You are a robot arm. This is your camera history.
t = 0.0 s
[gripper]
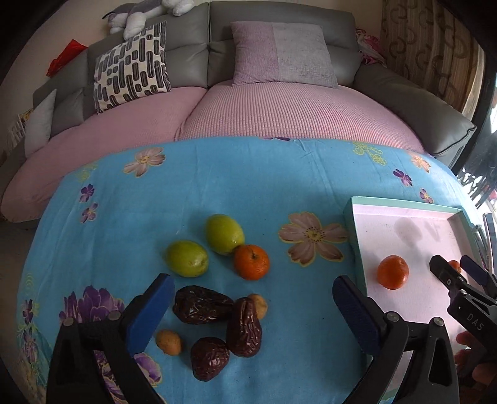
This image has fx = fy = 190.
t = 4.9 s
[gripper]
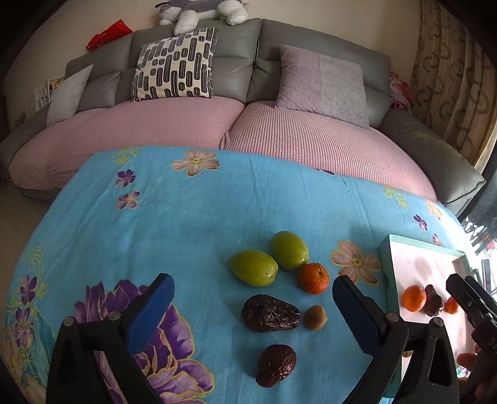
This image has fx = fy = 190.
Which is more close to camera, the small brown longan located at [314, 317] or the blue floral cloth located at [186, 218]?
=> The small brown longan.
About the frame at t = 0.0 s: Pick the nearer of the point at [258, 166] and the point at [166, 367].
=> The point at [166, 367].
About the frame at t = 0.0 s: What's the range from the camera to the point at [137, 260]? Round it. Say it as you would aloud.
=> Twenty centimetres.
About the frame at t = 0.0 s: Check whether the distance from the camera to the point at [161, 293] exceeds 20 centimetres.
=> Nope.
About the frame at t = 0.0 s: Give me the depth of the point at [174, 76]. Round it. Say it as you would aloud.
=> Sixty-two centimetres.
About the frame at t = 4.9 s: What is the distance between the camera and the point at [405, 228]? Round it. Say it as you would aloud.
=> Twenty-eight centimetres.
